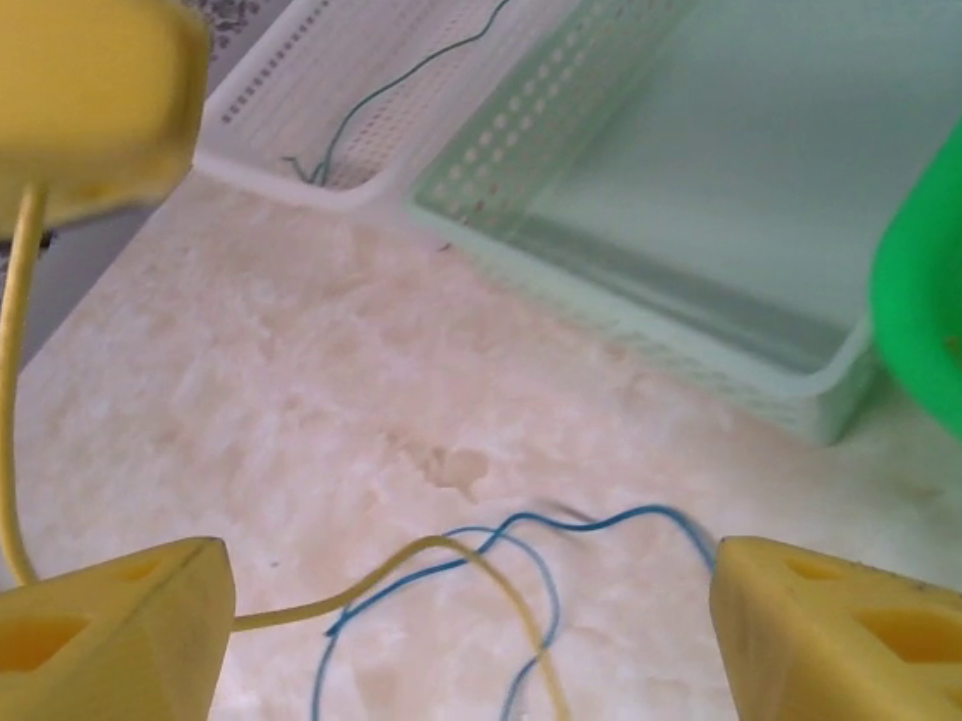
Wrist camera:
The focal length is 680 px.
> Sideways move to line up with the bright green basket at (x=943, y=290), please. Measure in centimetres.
Right: 16.5 cm.
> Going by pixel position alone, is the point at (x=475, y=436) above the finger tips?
Yes.
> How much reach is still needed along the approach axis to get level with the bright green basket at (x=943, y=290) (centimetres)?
14.4 cm.
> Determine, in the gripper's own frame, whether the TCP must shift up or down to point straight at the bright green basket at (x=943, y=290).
Down.
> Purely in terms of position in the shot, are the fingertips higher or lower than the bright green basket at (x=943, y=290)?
Lower.
